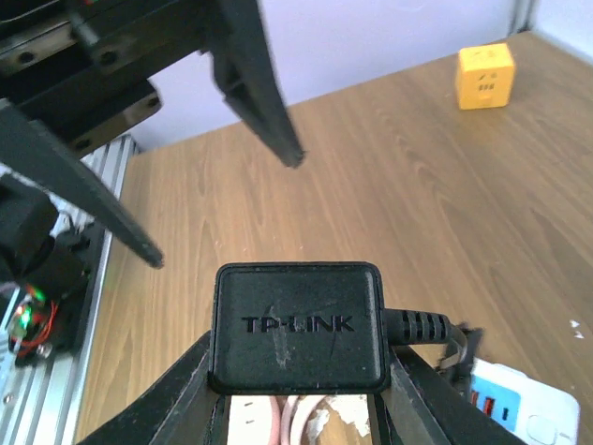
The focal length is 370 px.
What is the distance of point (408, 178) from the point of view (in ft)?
1.451

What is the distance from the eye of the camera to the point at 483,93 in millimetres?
478

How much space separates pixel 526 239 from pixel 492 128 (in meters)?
0.178

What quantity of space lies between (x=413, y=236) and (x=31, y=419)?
41.8 centimetres

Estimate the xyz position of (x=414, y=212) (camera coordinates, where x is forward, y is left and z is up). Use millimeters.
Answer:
(407, -131, 11)

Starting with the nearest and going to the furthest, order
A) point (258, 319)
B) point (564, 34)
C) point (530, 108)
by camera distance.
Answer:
point (258, 319) < point (530, 108) < point (564, 34)

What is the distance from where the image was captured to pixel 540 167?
40.9 cm

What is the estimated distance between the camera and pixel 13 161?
0.124 metres

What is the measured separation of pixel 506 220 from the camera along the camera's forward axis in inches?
14.69

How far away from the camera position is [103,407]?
1.113 ft

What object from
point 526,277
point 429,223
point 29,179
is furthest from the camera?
point 429,223

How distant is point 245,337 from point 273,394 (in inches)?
0.59

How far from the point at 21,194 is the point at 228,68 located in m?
0.304

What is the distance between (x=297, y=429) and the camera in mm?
279

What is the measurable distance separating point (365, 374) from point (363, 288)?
1.7cm

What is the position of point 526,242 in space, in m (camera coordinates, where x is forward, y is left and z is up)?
(0.352, -0.224, -0.019)

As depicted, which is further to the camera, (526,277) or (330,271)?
(526,277)

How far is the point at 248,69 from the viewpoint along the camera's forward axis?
0.151 metres

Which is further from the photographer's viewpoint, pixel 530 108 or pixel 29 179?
pixel 530 108

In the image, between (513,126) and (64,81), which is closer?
(64,81)

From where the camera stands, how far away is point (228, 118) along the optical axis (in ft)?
2.164

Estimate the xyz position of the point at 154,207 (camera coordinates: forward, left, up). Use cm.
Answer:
(51.6, 20.0, 2.1)

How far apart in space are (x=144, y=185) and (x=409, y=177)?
386 millimetres
